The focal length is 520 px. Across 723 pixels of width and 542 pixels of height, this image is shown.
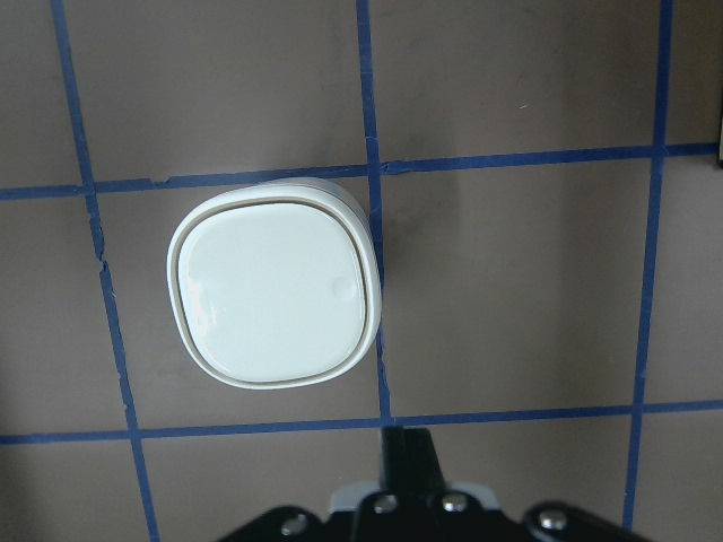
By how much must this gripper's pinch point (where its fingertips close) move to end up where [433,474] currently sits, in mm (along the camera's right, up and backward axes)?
(5, 9, 31)

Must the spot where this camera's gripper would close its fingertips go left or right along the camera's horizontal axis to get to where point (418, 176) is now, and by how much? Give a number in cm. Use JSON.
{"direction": "right", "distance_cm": 3.1}

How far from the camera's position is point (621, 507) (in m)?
0.52

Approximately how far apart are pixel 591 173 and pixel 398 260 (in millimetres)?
177

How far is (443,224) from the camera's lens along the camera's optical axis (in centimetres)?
44.9

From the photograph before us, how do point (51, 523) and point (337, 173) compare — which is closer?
point (337, 173)

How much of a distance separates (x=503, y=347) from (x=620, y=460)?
170 mm

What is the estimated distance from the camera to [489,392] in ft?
1.61

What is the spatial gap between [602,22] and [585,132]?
0.276 ft

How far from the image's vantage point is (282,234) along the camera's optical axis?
1.024ft

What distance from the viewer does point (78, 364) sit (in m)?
0.48

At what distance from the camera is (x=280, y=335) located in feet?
1.08

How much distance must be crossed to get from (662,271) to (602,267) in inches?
2.10

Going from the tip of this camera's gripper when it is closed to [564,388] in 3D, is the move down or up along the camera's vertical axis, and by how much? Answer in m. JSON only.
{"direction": "down", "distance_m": 0.054}

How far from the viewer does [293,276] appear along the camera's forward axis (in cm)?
31.9

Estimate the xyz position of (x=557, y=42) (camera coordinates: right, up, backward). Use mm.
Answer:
(149, 177, -410)

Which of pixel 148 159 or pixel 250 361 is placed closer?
pixel 250 361

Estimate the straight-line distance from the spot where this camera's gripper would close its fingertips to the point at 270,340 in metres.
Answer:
0.19

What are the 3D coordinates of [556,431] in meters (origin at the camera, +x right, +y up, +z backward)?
(0.180, -0.158, -0.499)

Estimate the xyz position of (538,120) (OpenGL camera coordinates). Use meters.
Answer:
(0.139, 0.120, -0.426)

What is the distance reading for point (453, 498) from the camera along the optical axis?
0.11 m

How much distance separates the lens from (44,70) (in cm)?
41.7

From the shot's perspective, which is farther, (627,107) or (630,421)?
(630,421)

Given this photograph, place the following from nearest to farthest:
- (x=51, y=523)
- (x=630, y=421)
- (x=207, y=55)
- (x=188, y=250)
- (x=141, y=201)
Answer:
1. (x=188, y=250)
2. (x=207, y=55)
3. (x=141, y=201)
4. (x=630, y=421)
5. (x=51, y=523)

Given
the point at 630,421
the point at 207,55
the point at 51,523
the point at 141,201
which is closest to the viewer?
the point at 207,55

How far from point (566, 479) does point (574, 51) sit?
0.39 metres

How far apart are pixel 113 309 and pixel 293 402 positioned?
0.603ft
